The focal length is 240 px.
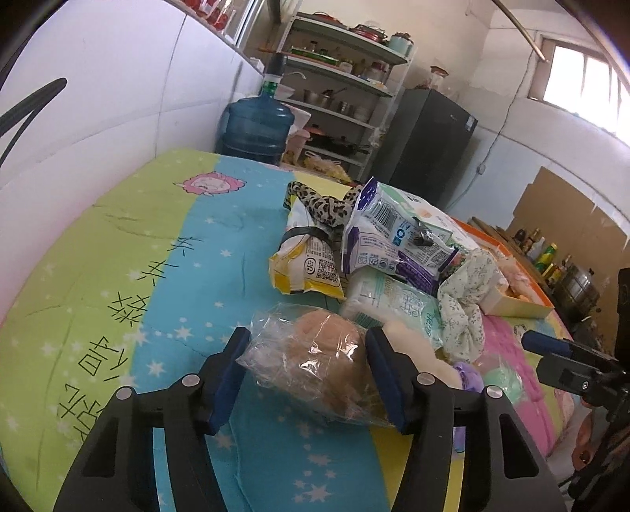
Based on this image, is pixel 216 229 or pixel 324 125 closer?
pixel 216 229

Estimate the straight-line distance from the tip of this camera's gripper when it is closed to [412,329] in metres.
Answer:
0.071

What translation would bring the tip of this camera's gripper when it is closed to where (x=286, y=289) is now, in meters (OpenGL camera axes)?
(-0.016, 0.022, -0.029)

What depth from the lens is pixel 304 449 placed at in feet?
0.313

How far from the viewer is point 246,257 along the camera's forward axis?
189mm

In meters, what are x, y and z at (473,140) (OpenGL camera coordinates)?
(1.571, 1.251, -1.713)

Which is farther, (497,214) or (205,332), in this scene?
(497,214)

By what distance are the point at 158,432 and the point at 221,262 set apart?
5.06 inches

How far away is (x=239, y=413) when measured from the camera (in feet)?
0.330

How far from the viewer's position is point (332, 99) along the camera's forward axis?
1.679 meters

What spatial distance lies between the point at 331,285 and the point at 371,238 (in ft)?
0.153

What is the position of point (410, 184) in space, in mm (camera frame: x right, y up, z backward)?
(864, 735, -1881)

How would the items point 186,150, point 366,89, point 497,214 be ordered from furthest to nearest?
point 366,89, point 497,214, point 186,150

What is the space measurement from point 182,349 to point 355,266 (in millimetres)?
125

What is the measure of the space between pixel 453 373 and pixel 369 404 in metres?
0.061

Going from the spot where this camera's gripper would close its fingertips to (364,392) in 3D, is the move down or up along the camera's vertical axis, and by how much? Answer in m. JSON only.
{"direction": "down", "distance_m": 0.020}

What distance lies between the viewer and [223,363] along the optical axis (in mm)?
89

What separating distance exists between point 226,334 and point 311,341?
57mm

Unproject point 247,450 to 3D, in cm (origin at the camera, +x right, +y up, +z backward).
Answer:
(-2.9, -8.4, -8.7)

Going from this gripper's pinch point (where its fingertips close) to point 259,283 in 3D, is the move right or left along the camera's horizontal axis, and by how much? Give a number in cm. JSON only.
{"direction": "left", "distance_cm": 3.7}

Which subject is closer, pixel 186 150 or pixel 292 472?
pixel 292 472

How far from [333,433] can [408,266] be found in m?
0.131

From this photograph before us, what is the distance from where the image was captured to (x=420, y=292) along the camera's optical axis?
0.578 feet

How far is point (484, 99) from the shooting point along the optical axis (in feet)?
4.841

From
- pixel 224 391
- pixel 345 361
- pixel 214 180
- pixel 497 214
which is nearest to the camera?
pixel 224 391

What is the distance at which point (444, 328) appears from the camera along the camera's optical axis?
0.160 metres

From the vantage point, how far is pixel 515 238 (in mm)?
1238
